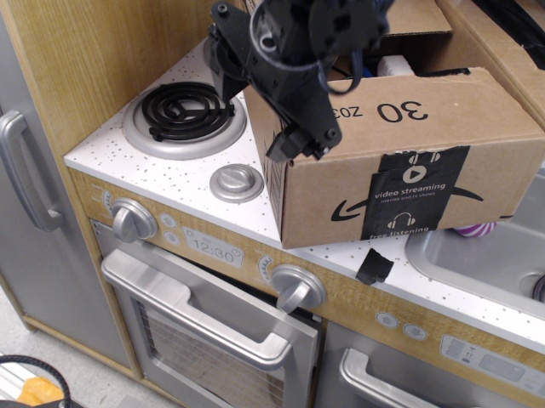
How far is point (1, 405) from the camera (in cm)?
25.9
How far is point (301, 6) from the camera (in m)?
0.18
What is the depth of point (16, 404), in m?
0.26
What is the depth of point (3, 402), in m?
0.26
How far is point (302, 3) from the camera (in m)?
0.18
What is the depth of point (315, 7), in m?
0.18
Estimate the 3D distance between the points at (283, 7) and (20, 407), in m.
0.23
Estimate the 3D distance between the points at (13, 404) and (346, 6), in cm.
24.3
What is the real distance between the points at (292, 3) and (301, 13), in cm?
1.1
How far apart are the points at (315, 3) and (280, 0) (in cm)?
1.5
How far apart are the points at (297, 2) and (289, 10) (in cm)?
0.6
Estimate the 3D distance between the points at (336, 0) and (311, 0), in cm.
0.9
